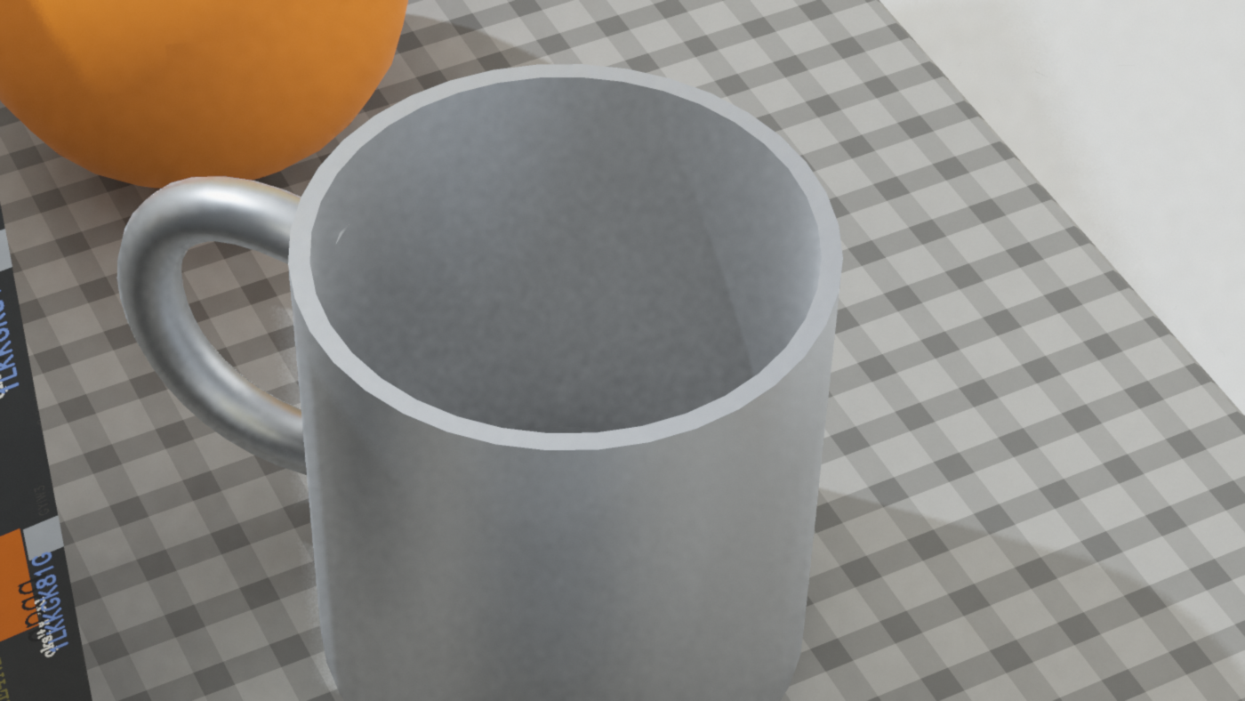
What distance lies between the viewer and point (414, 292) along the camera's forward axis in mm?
453

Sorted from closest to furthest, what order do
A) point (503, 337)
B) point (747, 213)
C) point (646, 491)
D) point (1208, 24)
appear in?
point (646, 491) → point (747, 213) → point (503, 337) → point (1208, 24)

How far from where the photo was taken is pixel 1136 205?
148.8 cm

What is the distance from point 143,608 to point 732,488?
11.6 cm

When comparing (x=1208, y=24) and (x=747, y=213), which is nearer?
(x=747, y=213)

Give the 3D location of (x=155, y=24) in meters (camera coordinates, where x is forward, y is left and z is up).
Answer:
(0.482, 0.078, 0.054)

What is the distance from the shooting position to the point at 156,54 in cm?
48.4

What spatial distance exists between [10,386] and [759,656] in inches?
5.00

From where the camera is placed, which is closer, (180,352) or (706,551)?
(706,551)

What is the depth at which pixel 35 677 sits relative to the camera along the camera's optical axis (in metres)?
0.406

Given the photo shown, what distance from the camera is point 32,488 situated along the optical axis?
1.250 ft

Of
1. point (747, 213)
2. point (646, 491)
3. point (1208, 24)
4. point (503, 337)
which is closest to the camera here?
point (646, 491)

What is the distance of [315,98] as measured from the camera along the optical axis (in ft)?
1.641

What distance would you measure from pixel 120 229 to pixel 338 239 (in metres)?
0.113

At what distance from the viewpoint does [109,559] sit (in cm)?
47.2

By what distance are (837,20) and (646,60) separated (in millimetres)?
40

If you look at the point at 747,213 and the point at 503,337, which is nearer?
the point at 747,213

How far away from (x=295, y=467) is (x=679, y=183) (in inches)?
3.06

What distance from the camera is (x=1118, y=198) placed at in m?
1.491

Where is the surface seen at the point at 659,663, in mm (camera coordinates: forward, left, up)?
(418, -5, -45)

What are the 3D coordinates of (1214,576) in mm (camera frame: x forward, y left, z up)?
(474, -97, -37)

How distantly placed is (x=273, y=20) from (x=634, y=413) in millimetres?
90

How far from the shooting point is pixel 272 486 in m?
0.484
